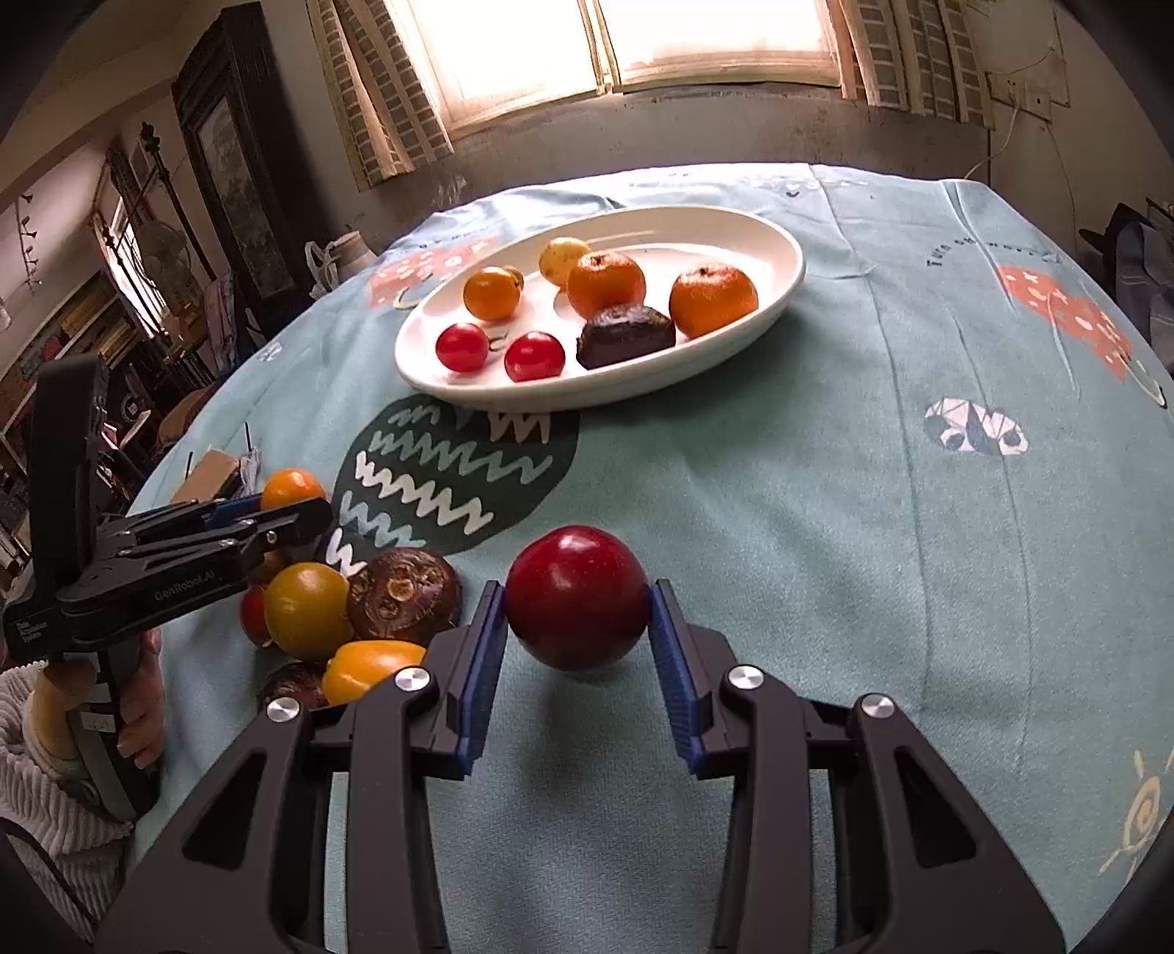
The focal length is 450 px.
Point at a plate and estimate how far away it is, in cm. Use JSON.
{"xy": [777, 243], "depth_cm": 23.2}
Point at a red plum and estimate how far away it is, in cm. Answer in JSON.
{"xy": [577, 607], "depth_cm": 10.5}
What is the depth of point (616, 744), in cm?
10.9
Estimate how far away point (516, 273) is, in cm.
30.9
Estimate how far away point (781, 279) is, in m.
0.207
